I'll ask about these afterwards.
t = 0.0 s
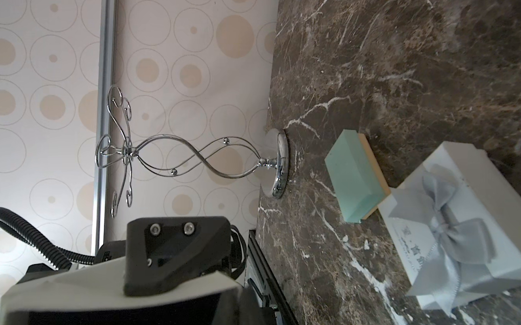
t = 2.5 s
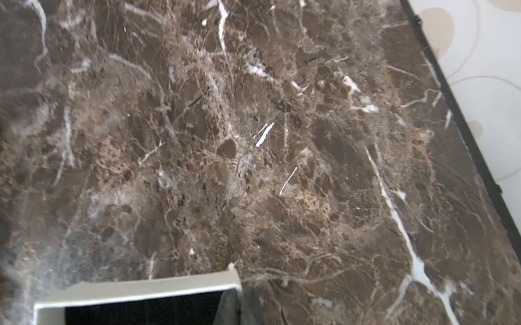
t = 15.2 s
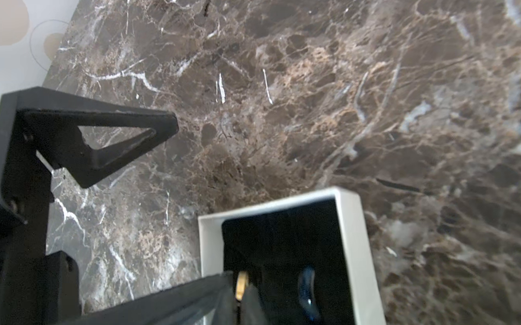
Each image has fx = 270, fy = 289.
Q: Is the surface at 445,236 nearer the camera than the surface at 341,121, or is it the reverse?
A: the surface at 445,236
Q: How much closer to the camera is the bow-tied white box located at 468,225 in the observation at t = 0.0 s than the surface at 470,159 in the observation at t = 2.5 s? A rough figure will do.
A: 11 cm
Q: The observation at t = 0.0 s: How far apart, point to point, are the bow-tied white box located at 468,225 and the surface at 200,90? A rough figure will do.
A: 65 cm
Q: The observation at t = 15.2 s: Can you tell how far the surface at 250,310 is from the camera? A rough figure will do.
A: 8 cm
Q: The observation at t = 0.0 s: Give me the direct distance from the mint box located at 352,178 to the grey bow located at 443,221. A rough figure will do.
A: 11 cm
